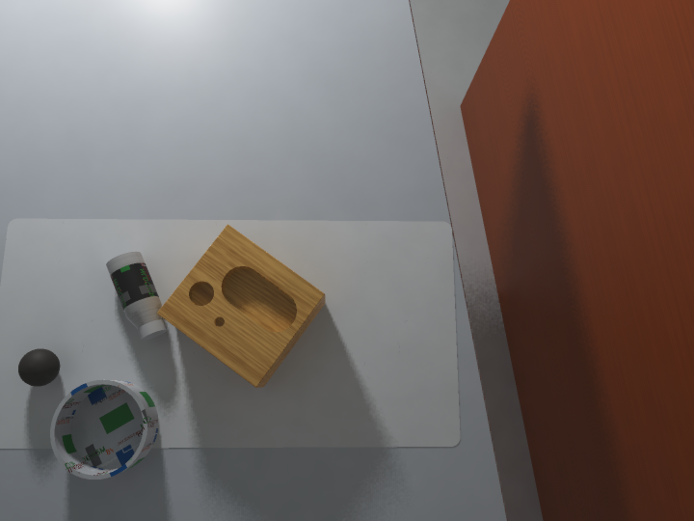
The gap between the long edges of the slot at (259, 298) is 4.5cm.
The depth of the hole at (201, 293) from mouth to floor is 1.3cm.
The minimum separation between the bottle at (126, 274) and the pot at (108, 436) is 5.1cm.
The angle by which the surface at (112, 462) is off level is 1 deg.
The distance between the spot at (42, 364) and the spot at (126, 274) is 13.4cm.
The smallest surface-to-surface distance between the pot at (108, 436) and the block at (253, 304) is 8.5cm.
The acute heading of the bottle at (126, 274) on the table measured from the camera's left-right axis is 65 deg.
